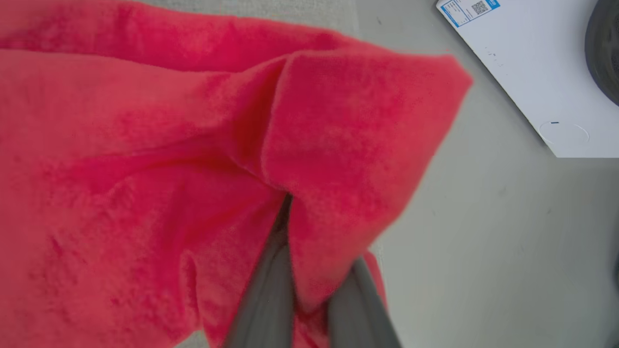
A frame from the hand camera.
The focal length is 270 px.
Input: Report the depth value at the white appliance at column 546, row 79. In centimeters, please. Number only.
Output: 62.4
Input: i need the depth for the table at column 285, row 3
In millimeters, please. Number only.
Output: 168
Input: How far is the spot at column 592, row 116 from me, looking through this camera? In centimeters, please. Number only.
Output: 62.6
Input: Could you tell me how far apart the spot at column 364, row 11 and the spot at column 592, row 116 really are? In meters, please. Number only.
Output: 0.608
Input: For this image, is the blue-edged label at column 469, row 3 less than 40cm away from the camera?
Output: No
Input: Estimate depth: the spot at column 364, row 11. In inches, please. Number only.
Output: 23.4
